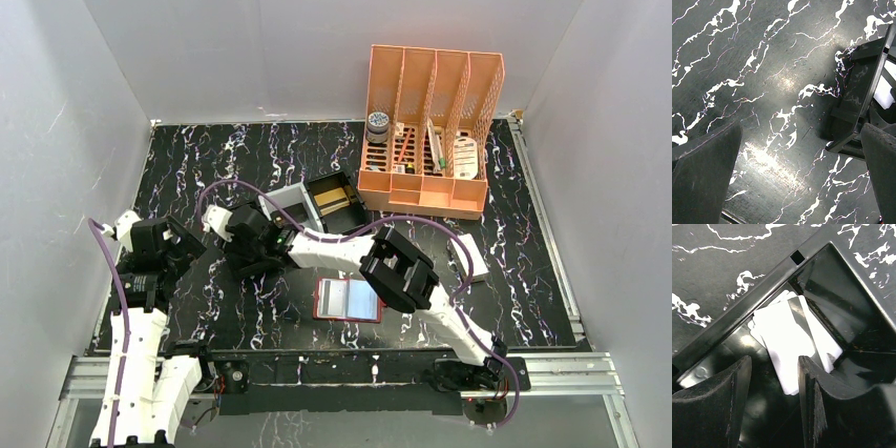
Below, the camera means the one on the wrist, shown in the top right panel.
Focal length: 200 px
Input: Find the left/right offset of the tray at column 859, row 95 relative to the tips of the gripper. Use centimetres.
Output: Right by 7.4 centimetres
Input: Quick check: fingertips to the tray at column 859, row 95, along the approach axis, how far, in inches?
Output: 3.7 inches
